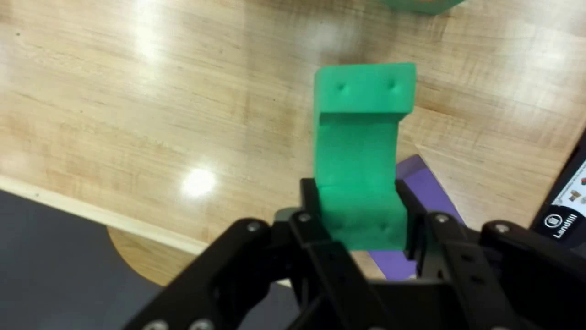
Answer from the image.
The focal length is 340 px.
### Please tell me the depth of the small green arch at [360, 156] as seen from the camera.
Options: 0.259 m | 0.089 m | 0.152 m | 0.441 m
0.152 m

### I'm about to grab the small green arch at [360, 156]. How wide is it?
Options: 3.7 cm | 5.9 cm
3.7 cm

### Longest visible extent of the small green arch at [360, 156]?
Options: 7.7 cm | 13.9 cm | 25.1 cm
7.7 cm

